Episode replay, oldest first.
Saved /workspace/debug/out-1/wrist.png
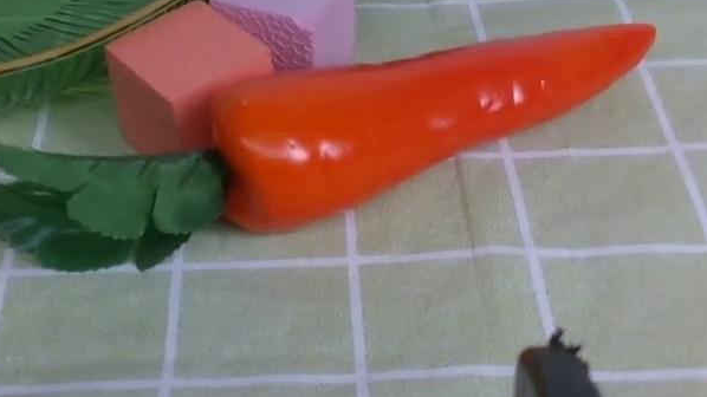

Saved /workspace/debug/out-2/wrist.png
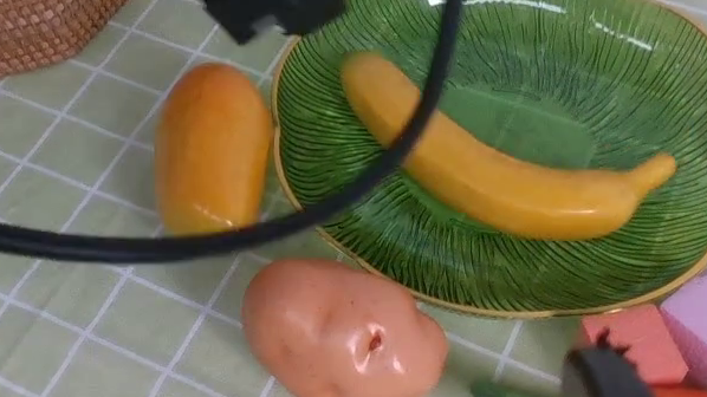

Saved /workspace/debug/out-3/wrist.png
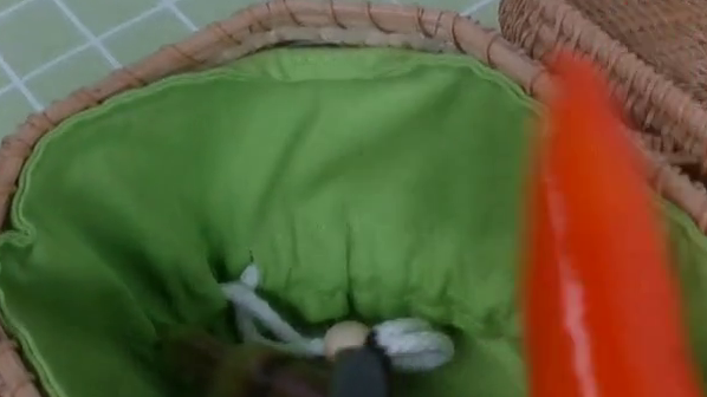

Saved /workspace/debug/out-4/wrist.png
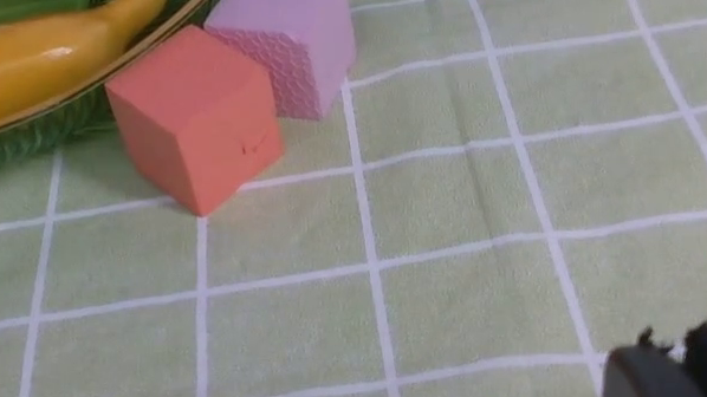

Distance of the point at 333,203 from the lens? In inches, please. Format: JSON {"estimate_in": 12.2}
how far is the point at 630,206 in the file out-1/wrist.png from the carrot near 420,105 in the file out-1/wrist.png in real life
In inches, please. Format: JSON {"estimate_in": 2.6}
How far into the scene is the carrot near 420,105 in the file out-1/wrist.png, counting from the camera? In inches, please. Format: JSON {"estimate_in": 11.6}
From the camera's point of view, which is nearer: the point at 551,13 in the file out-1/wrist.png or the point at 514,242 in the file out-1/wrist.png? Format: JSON {"estimate": "point at 514,242 in the file out-1/wrist.png"}
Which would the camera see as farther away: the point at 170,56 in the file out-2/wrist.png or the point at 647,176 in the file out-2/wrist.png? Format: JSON {"estimate": "point at 170,56 in the file out-2/wrist.png"}
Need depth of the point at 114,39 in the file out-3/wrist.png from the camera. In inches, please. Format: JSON {"estimate_in": 18.8}
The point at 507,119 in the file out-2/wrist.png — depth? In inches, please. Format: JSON {"estimate_in": 24.5}
